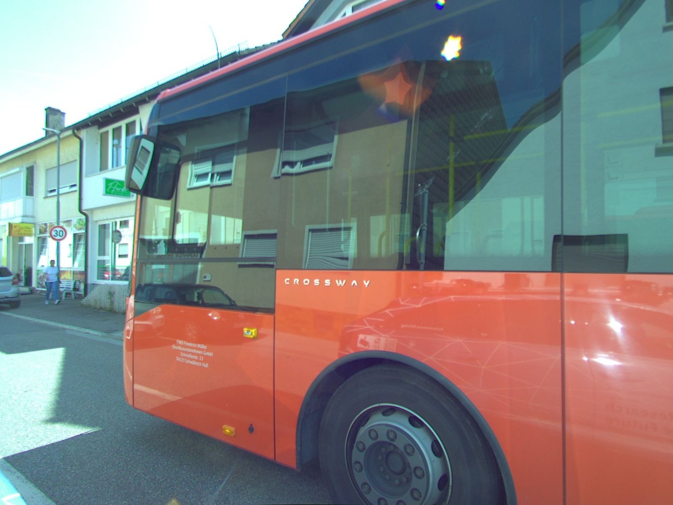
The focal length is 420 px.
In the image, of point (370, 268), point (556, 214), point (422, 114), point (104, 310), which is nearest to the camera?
point (556, 214)

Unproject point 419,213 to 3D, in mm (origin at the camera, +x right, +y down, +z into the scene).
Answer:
(401, -186, 2075)

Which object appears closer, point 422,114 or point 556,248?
point 556,248

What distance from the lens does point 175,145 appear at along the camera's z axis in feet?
11.4

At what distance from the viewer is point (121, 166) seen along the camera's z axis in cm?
1481

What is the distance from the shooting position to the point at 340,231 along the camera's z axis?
7.26ft

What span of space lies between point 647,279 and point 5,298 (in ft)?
54.8

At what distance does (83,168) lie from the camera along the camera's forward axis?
50.9 ft

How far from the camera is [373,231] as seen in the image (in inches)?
88.0

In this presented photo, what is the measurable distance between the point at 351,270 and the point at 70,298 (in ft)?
60.2

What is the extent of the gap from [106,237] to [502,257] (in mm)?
17341

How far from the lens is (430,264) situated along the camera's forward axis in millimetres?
1979

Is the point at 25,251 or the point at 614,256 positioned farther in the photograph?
the point at 25,251

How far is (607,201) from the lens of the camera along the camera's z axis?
1.64 metres

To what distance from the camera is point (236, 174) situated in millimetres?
4060

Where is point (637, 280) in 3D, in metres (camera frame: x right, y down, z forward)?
(1.08, 0.10, 1.58)

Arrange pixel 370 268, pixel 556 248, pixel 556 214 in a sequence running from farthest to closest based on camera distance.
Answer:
pixel 370 268 → pixel 556 248 → pixel 556 214

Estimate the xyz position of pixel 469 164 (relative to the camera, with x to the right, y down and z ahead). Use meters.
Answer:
(0.61, -0.39, 1.96)

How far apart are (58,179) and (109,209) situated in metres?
4.96

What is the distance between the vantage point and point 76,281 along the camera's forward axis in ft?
53.6

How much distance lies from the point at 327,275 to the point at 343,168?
102 cm

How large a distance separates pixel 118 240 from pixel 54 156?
192 inches

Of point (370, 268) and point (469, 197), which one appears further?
point (370, 268)
